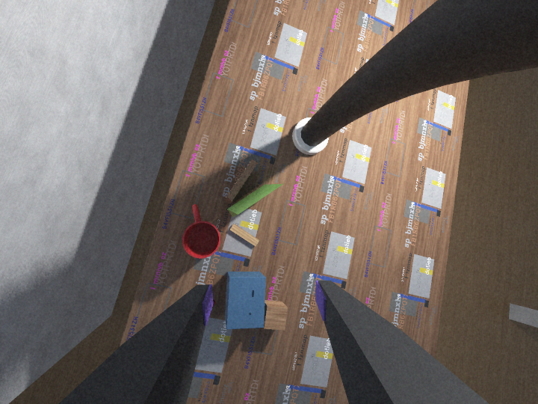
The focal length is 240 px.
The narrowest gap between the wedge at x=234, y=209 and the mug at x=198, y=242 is 0.04 metres.
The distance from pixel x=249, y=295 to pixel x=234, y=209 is 0.17 metres.
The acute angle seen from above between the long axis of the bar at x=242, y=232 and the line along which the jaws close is 34 deg.
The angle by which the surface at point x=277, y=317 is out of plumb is 90 deg.
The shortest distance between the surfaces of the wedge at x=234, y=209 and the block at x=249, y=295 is 0.12 metres.
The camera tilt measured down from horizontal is 76 deg.
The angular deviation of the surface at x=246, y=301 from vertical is 90 deg.
